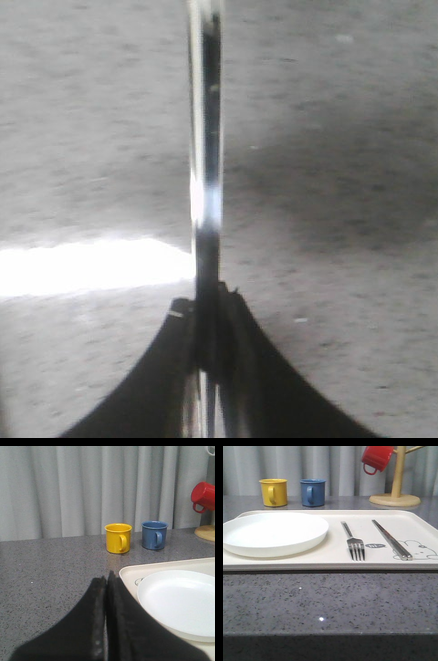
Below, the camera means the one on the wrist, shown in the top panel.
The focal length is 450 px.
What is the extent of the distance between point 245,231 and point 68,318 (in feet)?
0.302

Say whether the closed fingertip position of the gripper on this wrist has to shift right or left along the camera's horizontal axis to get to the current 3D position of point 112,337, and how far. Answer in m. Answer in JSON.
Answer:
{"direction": "left", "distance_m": 0.048}

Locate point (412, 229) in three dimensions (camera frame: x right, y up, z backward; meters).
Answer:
(0.085, -0.004, -0.202)

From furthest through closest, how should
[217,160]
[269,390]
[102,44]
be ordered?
[102,44] > [217,160] > [269,390]

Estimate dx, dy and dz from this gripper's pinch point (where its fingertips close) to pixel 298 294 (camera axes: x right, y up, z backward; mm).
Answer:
(38, -5, -90)

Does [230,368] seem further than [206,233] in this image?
No

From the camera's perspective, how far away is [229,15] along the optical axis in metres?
0.187

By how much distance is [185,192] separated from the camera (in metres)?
0.200

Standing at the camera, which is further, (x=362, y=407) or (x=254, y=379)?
(x=362, y=407)

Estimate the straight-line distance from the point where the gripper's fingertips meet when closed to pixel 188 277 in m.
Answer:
0.090

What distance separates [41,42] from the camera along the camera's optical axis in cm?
19.0

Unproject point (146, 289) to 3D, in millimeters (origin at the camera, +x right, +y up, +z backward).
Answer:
(-34, -33, -208)

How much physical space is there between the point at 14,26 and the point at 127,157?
2.88 inches

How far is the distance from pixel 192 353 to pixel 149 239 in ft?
0.391

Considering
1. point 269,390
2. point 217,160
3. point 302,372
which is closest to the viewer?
point 269,390

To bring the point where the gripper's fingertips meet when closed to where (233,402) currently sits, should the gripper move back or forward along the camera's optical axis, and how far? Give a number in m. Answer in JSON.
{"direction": "back", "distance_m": 0.033}

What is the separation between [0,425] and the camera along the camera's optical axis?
0.713ft

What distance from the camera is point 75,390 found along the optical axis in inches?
8.51

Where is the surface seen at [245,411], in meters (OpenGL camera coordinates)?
(0.004, -0.029, -0.069)

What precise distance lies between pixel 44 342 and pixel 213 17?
6.95 inches

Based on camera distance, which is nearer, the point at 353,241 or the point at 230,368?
the point at 230,368

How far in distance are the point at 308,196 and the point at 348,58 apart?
0.060 m

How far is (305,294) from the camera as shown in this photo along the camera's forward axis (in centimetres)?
20.7

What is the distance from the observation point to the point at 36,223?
0.667 feet

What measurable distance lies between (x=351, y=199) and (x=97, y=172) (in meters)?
0.112

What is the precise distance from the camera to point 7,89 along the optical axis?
193mm

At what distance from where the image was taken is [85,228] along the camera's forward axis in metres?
0.204
